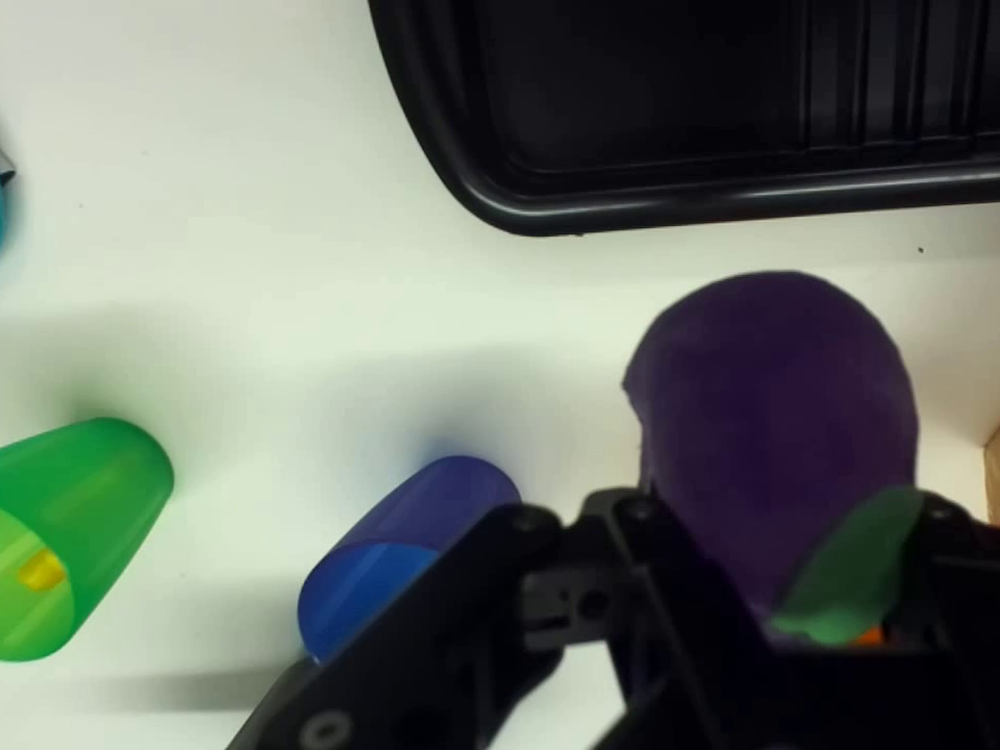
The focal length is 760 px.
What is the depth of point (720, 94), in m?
0.256
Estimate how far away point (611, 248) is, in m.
0.282
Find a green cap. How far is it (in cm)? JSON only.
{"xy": [840, 600], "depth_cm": 12.6}
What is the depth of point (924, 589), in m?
0.104
